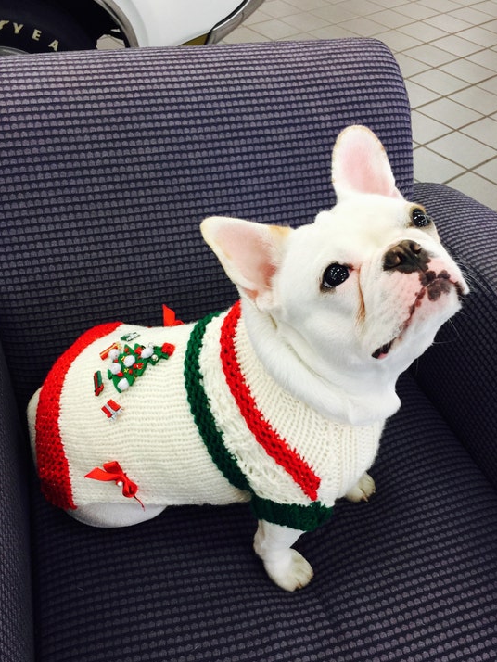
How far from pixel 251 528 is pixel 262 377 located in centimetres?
30

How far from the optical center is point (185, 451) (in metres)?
0.75

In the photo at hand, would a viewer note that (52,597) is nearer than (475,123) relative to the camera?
Yes

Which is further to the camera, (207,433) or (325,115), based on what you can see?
(325,115)

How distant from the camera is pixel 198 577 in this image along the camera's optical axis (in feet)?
2.61

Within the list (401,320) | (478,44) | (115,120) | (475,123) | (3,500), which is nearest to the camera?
(401,320)

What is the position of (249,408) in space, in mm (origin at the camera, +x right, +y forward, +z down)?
(2, 707, 98)

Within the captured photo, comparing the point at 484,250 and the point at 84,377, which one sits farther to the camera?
the point at 484,250

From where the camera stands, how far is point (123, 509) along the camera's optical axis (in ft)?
2.70

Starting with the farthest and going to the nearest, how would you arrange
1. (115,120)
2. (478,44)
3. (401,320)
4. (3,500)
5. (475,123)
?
(478,44), (475,123), (115,120), (3,500), (401,320)

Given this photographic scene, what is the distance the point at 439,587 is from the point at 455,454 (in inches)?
9.8

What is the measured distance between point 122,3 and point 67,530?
130cm

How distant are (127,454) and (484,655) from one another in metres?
0.54

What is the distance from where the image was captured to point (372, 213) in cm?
66

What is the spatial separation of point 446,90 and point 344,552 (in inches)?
108

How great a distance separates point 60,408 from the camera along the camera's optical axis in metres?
0.81

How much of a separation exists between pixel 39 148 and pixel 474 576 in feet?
2.99

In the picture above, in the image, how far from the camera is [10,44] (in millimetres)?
1355

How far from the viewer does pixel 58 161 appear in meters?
0.89

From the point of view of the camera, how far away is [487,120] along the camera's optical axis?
2711 mm

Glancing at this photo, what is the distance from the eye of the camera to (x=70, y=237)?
0.92 m

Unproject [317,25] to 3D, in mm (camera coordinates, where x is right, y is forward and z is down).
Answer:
(418, 3421, -1848)

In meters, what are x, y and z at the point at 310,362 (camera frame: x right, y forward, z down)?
(0.07, 0.68, 0.04)
